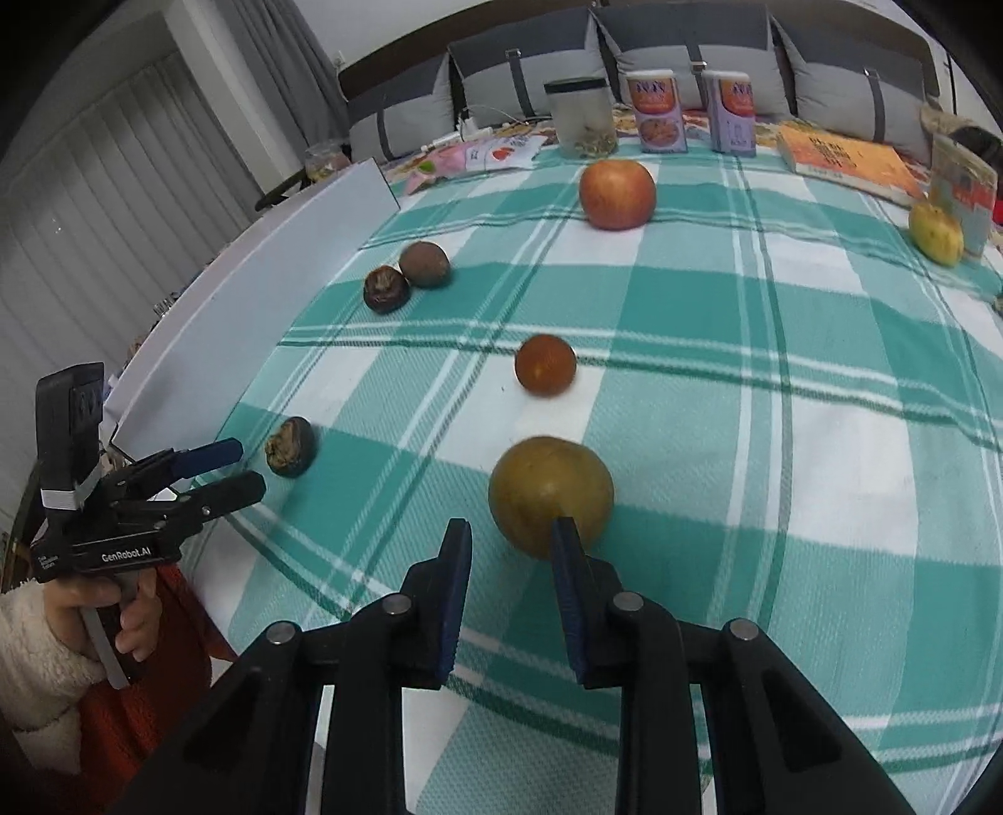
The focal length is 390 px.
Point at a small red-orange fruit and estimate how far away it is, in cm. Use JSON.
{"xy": [544, 364], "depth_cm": 18.4}
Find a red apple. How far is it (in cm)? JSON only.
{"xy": [618, 193], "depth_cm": 25.0}
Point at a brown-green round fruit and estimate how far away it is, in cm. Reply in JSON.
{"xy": [550, 496], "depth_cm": 12.2}
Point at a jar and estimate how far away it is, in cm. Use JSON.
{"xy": [580, 116], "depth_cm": 37.5}
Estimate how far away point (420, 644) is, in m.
0.067
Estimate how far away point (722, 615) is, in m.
0.117
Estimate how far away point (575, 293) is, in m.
0.247
